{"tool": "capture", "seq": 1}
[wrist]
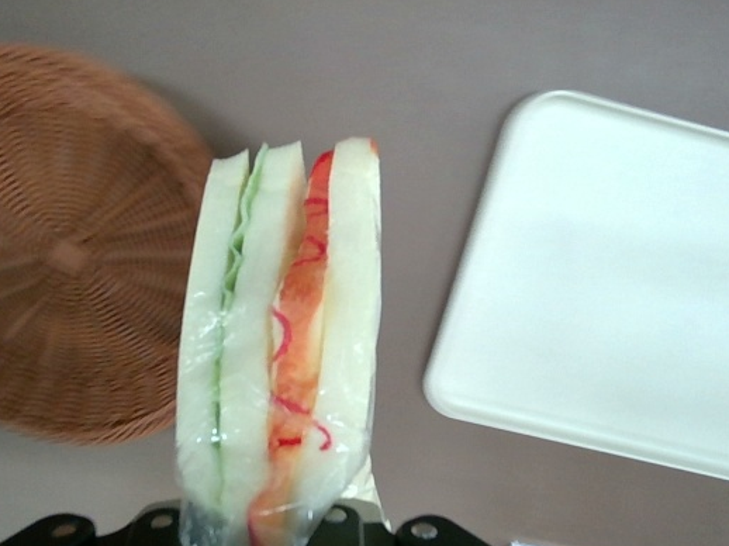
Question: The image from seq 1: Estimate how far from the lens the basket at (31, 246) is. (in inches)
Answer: 16.4 inches

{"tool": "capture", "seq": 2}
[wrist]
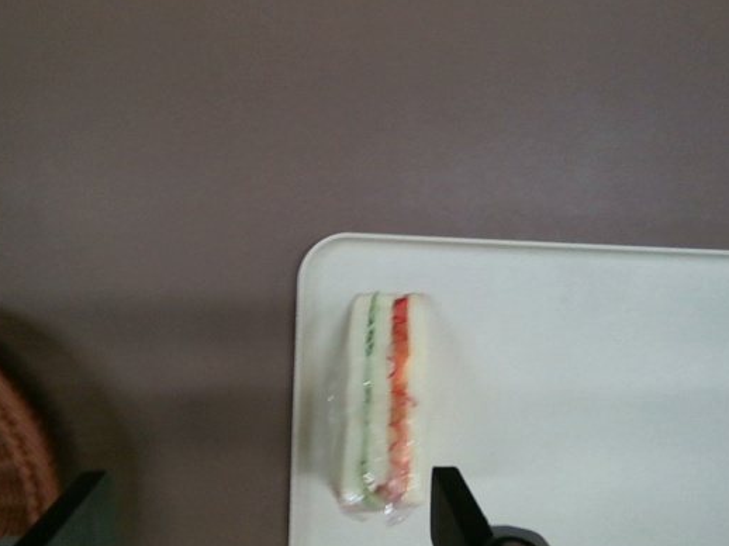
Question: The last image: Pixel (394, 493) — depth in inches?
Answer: 12.0 inches

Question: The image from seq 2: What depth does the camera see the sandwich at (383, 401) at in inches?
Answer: 13.2 inches

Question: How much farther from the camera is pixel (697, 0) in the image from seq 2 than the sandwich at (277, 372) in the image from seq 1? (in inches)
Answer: 10.2 inches

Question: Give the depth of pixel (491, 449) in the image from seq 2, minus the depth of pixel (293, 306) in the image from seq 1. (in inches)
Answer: 10.3 inches

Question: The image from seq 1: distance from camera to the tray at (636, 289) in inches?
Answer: 17.1 inches

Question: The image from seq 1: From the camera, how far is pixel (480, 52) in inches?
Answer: 15.2 inches

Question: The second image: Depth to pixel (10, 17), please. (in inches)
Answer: 15.1 inches

